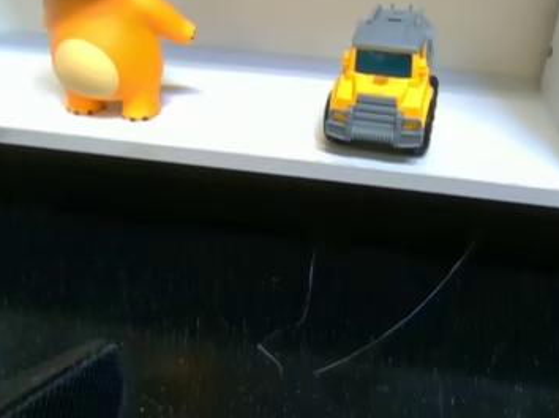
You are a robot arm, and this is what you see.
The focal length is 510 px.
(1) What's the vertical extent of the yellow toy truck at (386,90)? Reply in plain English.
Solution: The yellow toy truck at (386,90) rises 2.7 inches from the shelf.
